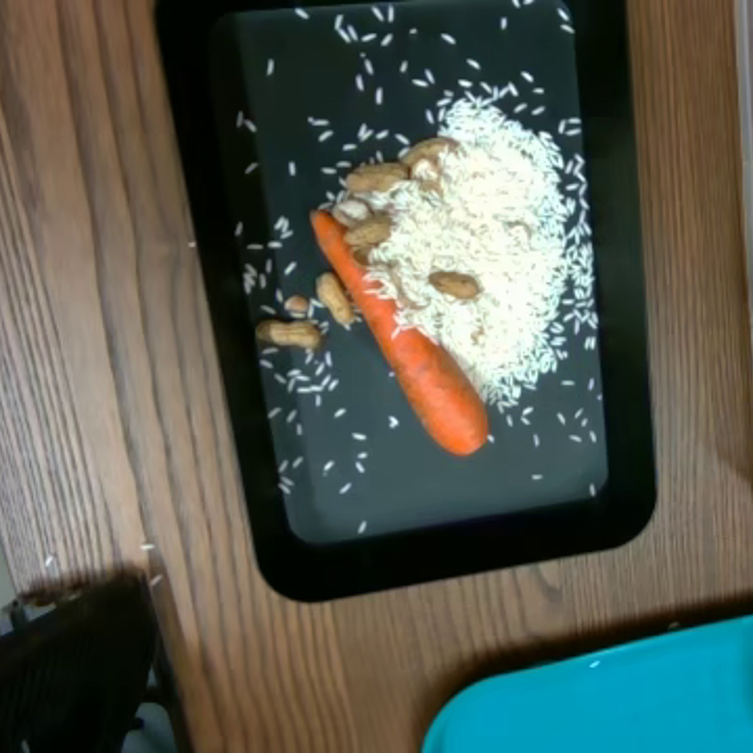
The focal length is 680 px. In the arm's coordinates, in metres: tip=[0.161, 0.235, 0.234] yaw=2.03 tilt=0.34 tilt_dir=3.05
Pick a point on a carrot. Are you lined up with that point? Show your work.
Carrot: at (444, 400)
Going straight down, the gripper lands at: (385, 368)
Gap right in the picture ~ 0.026 m
Gap up in the picture ~ -0.013 m
Picture right, in the arm's axes = (cos(yaw), sin(yaw)) = (cos(2.03), sin(2.03)) = (-0.443, 0.896)
Picture up, in the arm's axes = (-sin(yaw), cos(yaw)) = (-0.896, -0.443)
Move = gap right * picture right + gap up * picture up = 0.026 * (-0.443, 0.896) + (-0.013) * (-0.896, -0.443) = (0.000, 0.029) m
Target = tip + move = (0.161, 0.235) + (0.000, 0.029) = (0.161, 0.264) m
Length of the move = sqrt(0.000**2 + 0.029**2) = 0.029 m
Lined up (within 0.02 m)? 0.029 >= 0.02, so no
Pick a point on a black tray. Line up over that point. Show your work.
Black tray: at (440, 515)
Going straight down, the gripper lands at: (385, 368)
Gap right in the picture ~ 0.027 m
Gap up in the picture ~ -0.077 m
Picture right, in the arm's axes = (cos(yaw), sin(yaw)) = (cos(2.03), sin(2.03)) = (-0.443, 0.896)
Picture up, in the arm's axes = (-sin(yaw), cos(yaw)) = (-0.896, -0.443)
Move = gap right * picture right + gap up * picture up = 0.027 * (-0.443, 0.896) + (-0.077) * (-0.896, -0.443) = (0.057, 0.058) m
Target = tip + move = (0.161, 0.235) + (0.057, 0.058) = (0.218, 0.293) m
Length of the move = sqrt(0.057**2 + 0.058**2) = 0.081 m
Lined up already (within 0.02 m)? 0.081 >= 0.02, so no
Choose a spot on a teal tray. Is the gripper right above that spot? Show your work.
Teal tray: at (676, 691)
Going straight down, the gripper lands at: (385, 368)
Gap right in the picture ~ 0.163 m
Gap up in the picture ~ -0.193 m
Picture right, in the arm's axes = (cos(yaw), sin(yaw)) = (cos(2.03), sin(2.03)) = (-0.443, 0.896)
Picture up, in the arm's axes = (-sin(yaw), cos(yaw)) = (-0.896, -0.443)
Move = gap right * picture right + gap up * picture up = 0.163 * (-0.443, 0.896) + (-0.193) * (-0.896, -0.443) = (0.101, 0.232) m
Target = tip + move = (0.161, 0.235) + (0.101, 0.232) = (0.262, 0.467) m
Length of the move = sqrt(0.101**2 + 0.232**2) = 0.253 m
Lined up (within 0.02 m)? 0.253 >= 0.02, so no
